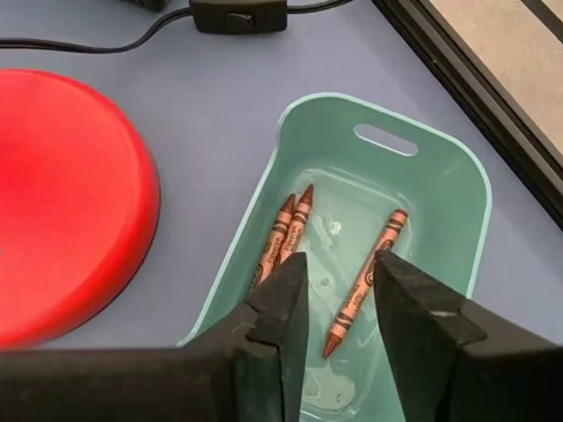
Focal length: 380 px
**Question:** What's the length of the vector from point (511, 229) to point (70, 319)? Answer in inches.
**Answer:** 9.8 inches.

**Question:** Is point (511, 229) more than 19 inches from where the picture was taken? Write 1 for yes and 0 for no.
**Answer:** 0

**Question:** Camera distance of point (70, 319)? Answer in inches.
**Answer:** 7.3 inches.

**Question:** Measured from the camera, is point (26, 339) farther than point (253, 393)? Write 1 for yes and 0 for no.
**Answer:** 1

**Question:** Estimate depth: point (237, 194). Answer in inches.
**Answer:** 8.9 inches.

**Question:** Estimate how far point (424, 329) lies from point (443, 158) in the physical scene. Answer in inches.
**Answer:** 5.3 inches.

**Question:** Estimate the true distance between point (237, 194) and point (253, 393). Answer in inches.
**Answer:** 7.2 inches.

